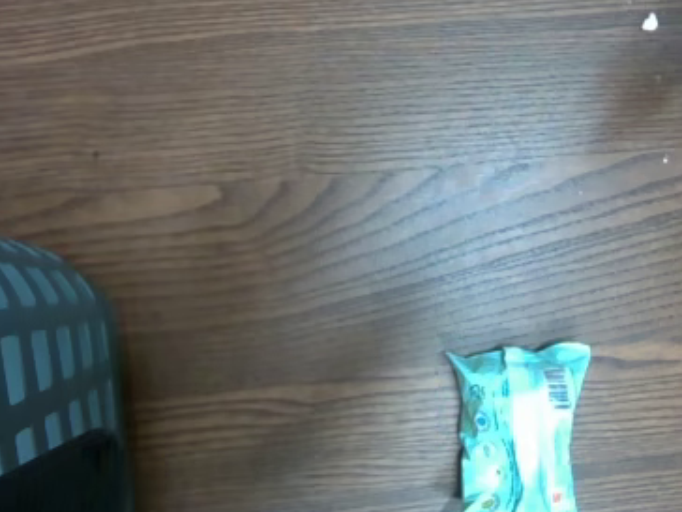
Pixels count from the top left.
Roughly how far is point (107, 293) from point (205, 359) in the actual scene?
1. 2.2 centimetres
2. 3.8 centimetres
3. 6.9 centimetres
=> 3. 6.9 centimetres
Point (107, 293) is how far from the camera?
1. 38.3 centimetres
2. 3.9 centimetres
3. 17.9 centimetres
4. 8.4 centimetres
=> 1. 38.3 centimetres
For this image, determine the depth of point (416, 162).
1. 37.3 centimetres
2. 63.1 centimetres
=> 1. 37.3 centimetres
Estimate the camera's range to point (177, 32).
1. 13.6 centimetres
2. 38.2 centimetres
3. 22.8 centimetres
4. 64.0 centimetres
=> 2. 38.2 centimetres
